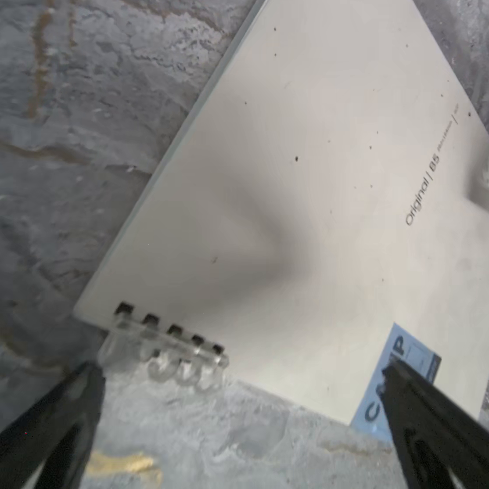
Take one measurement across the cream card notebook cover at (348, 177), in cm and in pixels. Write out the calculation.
True span ≈ 19.5 cm
Edges: (265, 389), (416, 7)
Span in pixels = √((416 − 265)² + (389 − 7)²) = 411 px
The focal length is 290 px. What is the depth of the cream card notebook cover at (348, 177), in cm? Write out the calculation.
Distance = focal length × true span / span in pixels = 290 × 19.5 / 411 = 13.8 cm
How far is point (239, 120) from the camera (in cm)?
11.5
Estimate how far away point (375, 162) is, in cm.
15.1
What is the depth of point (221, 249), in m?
0.12
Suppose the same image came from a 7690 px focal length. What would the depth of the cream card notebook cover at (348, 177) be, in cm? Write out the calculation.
Distance = focal length × true span / span in pixels = 7690 × 19.5 / 411 = 364.9 cm
